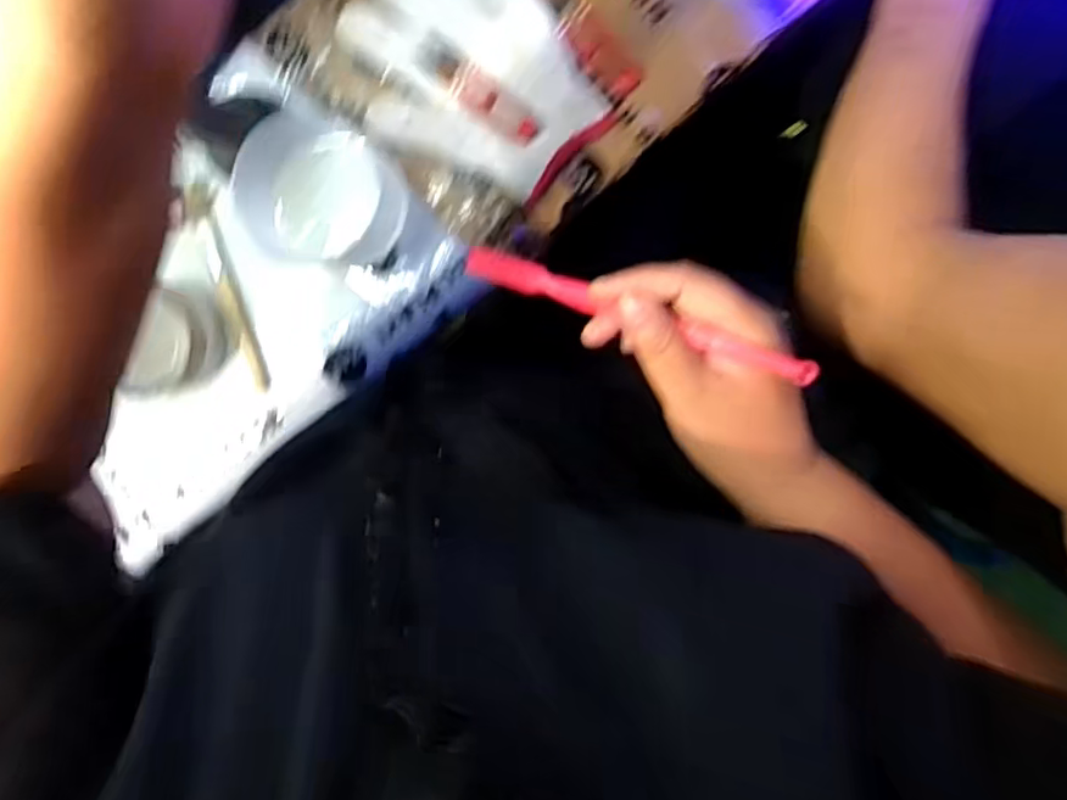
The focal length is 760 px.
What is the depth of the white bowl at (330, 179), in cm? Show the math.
Edge pixels: (231, 190), (408, 191)
Real size parallel to the image plane ≈ 11.8 cm
Size in pixels = √((408 - 231)² + (191 - 190)²) = 177 px
Distance from the camera = focal length × real size / size in pixels = 760 × 11.8 / 177 = 50.7 cm
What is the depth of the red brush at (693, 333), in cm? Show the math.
Edge pixels: (467, 258), (819, 375)
Real size parallel to the image plane ≈ 17.9 cm
Size in pixels = √((819 - 467)² + (375 - 258)²) = 371 px
Distance from the camera = focal length × real size / size in pixels = 760 × 17.9 / 371 = 36.7 cm
